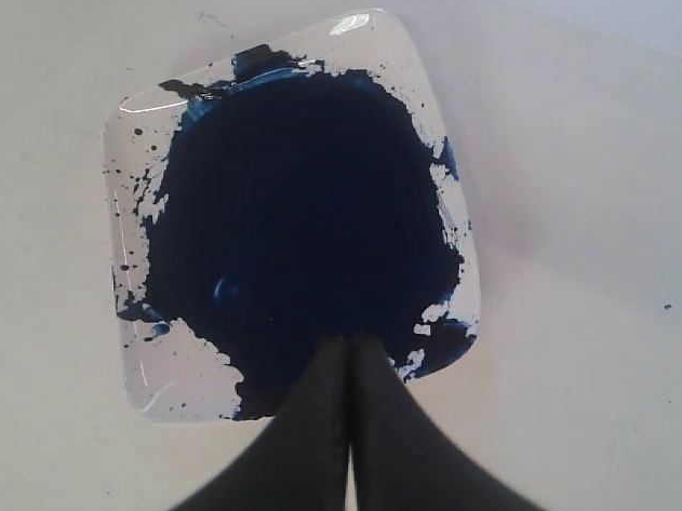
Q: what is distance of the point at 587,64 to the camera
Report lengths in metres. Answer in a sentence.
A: In camera coordinates, the point at 587,64 has a depth of 0.308 metres.
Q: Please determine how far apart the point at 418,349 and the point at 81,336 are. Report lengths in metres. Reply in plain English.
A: Straight-line distance, the point at 418,349 to the point at 81,336: 0.239 metres.
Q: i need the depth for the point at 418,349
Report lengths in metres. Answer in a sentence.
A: By my estimate, the point at 418,349 is 0.298 metres from the camera.
